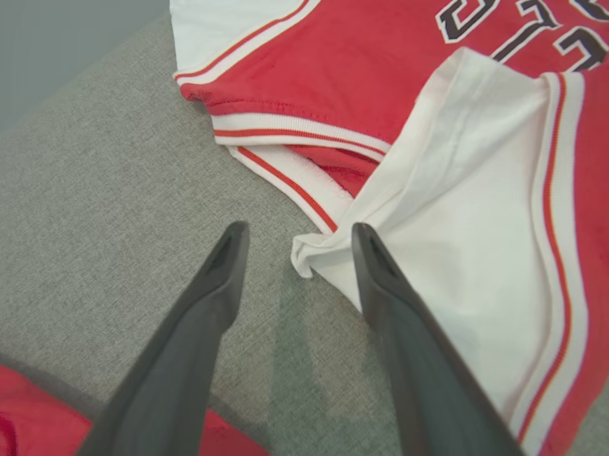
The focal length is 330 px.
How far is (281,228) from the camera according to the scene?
16.6 cm

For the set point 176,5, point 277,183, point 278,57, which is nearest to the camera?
point 277,183

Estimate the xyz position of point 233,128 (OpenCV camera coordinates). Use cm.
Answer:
(-3.9, -5.4, 17.3)

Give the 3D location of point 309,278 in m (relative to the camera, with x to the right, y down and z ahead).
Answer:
(0.002, 0.024, 0.156)

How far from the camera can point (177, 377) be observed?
0.211 feet

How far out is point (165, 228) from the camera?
17.5cm

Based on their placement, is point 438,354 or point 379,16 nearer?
point 438,354

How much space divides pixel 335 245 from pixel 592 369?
0.350ft

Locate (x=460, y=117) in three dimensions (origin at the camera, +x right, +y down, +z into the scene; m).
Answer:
(0.066, -0.047, 0.138)

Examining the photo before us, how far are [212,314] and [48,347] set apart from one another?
0.475 ft

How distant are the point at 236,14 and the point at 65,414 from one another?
0.254 meters

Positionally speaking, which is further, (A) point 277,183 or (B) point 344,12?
(B) point 344,12

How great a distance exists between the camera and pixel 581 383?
0.399 ft

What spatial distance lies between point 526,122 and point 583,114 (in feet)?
0.077

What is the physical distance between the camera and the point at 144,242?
0.174 m

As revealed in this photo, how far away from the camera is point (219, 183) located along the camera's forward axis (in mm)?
179

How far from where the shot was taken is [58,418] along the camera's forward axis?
13.0cm

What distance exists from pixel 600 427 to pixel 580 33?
190mm

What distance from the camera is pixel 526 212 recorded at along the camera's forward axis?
142mm

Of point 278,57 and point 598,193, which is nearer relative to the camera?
point 598,193

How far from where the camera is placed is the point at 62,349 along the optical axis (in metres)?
0.160

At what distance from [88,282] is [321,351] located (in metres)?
0.129

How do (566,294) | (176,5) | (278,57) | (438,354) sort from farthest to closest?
(176,5), (278,57), (566,294), (438,354)
